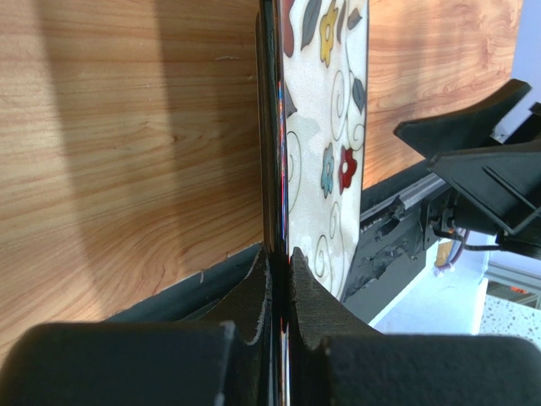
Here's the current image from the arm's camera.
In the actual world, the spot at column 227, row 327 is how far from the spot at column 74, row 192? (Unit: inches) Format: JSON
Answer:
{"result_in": 5.9}
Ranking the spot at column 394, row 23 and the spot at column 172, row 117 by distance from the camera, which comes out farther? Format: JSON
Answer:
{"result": "spot at column 394, row 23"}
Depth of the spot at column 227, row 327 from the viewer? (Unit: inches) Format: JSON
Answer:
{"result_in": 1.4}
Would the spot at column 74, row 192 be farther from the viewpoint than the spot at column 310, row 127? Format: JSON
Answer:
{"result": false}
